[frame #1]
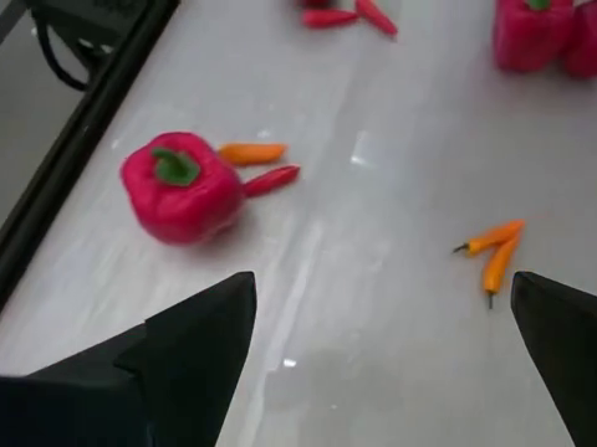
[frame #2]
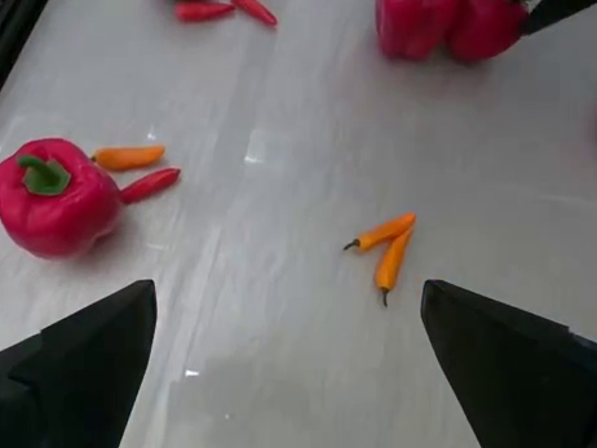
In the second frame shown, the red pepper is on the left.
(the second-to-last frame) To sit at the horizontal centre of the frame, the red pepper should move left.
